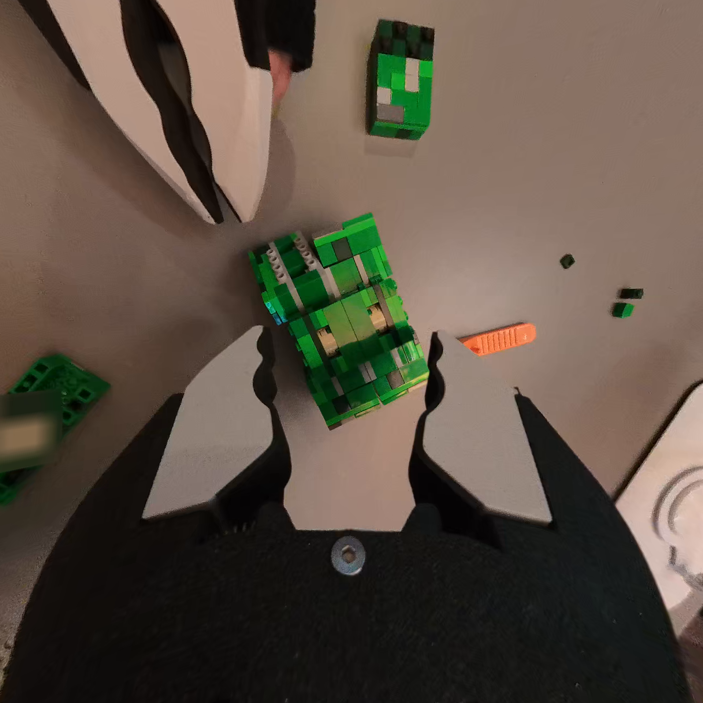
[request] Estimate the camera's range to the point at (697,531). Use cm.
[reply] approximately 29.4 cm
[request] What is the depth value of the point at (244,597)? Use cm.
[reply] approximately 4.5 cm
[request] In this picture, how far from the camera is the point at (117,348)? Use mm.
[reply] approximately 181 mm
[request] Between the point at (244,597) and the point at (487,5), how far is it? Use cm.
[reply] approximately 30.1 cm
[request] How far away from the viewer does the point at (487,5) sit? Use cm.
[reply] approximately 18.1 cm
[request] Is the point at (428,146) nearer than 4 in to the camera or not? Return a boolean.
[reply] false
